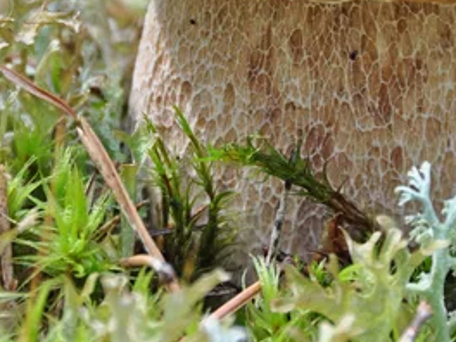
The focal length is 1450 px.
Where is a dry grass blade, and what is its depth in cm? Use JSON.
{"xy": [97, 161], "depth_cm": 22.2}
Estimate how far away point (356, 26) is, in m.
0.221
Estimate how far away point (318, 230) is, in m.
0.224
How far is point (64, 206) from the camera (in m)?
0.217
